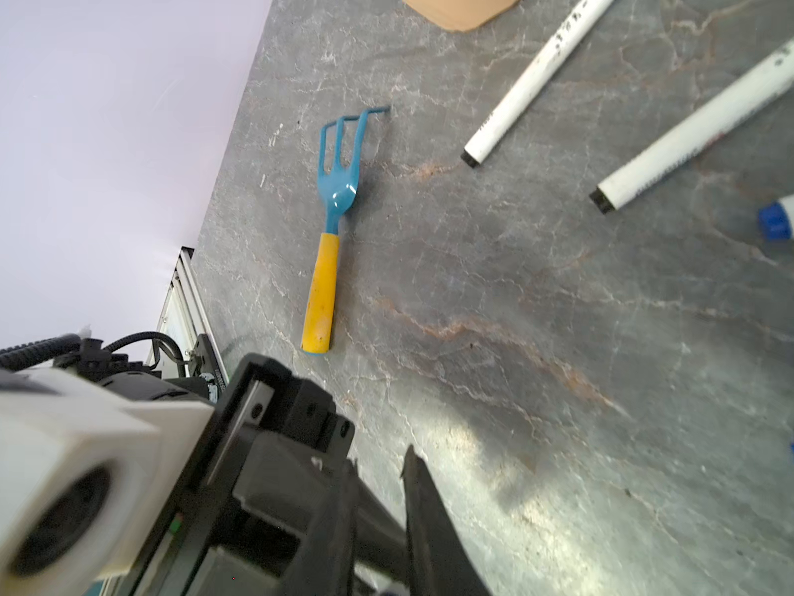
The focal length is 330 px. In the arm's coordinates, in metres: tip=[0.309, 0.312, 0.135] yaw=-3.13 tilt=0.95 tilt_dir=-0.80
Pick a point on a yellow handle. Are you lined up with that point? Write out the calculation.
Yellow handle: at (316, 334)
Going straight down, the gripper lands at: (531, 414)
Offset right in the picture ≈ -0.173 m
Offset up in the picture ≈ 0.044 m
Picture right, in the arm's axes = (cos(yaw), sin(yaw)) = (cos(-3.13), sin(-3.13)) = (-1.000, -0.012)
Picture up, in the arm's axes = (-sin(yaw), cos(yaw)) = (0.012, -1.000)
Move = offset right · picture right + offset up · picture up = -0.173 · (-1.000, -0.012) + 0.044 · (0.012, -1.000) = (0.174, -0.042) m
New position = tip + move = (0.309, 0.312) + (0.174, -0.042) = (0.483, 0.270) m
Distance to move = √(0.174² + (-0.042)²) = 0.179 m
Lined up (within 0.02 m)? 0.179 ≥ 0.02, so no
